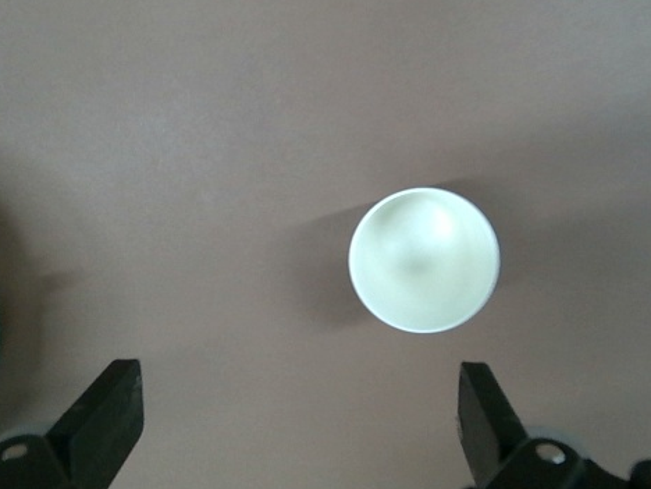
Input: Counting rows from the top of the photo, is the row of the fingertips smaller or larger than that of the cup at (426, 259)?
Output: Larger.
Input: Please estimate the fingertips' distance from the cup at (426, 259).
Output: About 20.5 centimeters.
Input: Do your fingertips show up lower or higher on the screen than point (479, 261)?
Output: Lower.
